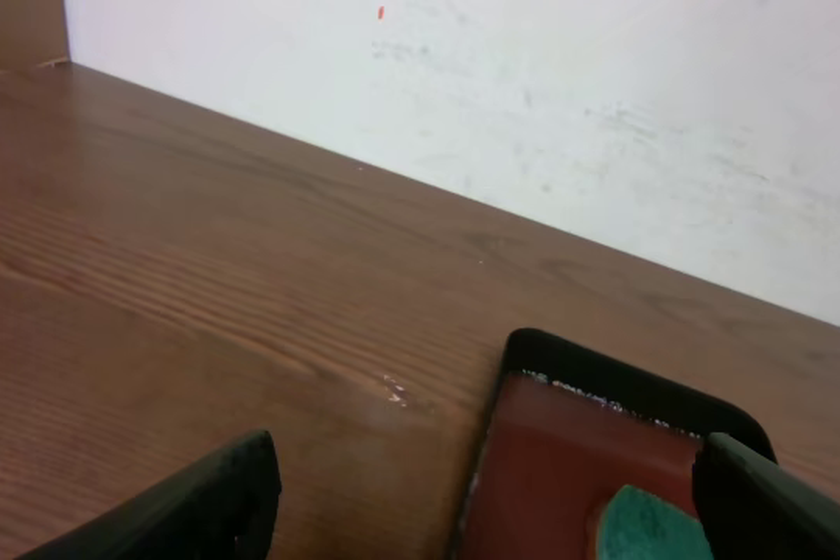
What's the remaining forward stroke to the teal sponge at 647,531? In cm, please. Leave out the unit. 10.2
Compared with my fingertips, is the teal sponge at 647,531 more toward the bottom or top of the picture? bottom
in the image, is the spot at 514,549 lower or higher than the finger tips lower
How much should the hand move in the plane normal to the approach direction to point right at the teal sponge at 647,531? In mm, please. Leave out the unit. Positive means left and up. (-82, -154)
